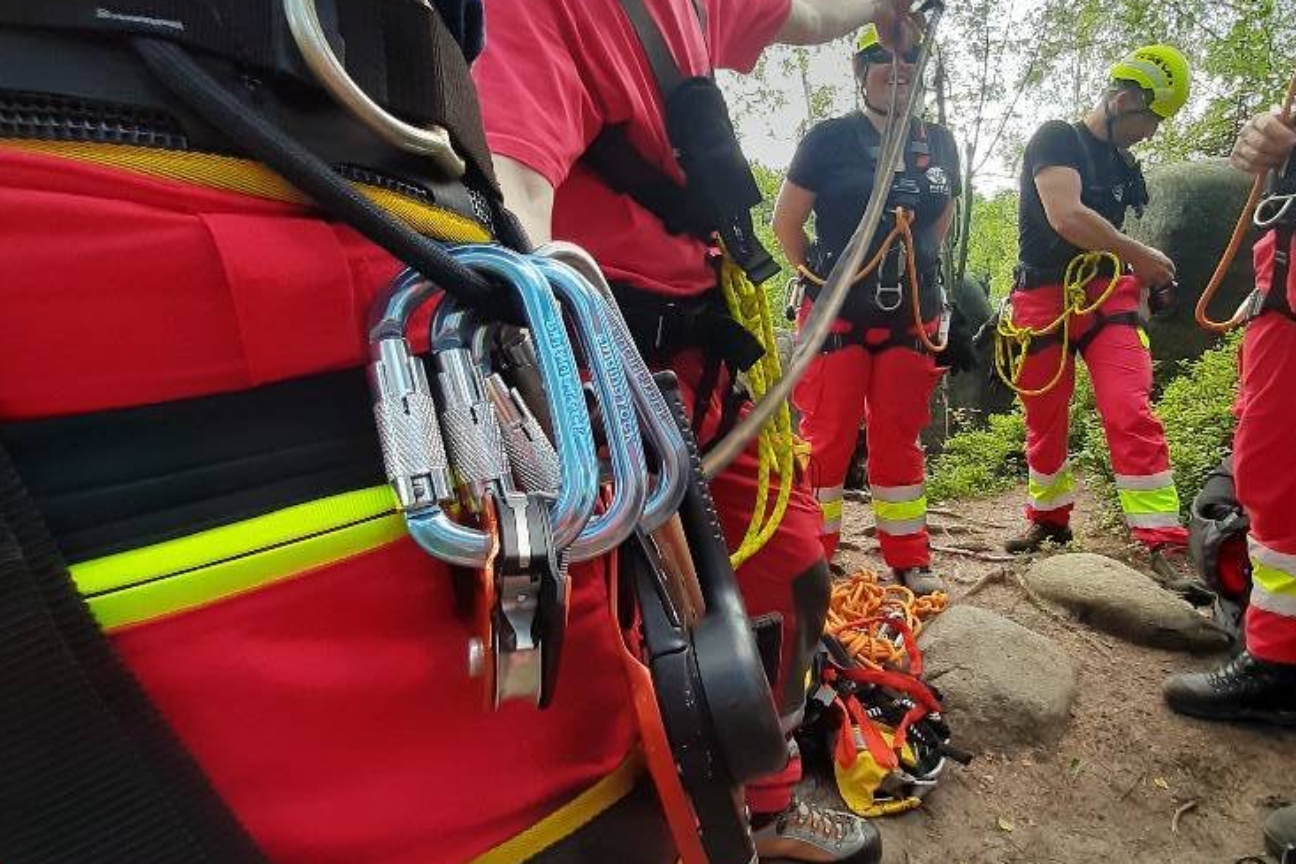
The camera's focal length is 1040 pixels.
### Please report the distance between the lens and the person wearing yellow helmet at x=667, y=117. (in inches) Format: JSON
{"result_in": 49.0}

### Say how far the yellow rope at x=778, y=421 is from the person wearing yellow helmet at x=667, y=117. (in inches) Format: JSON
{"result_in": 16.9}

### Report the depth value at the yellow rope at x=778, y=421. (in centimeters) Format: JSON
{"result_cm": 141.4}

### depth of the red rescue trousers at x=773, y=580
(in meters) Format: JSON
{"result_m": 1.395}

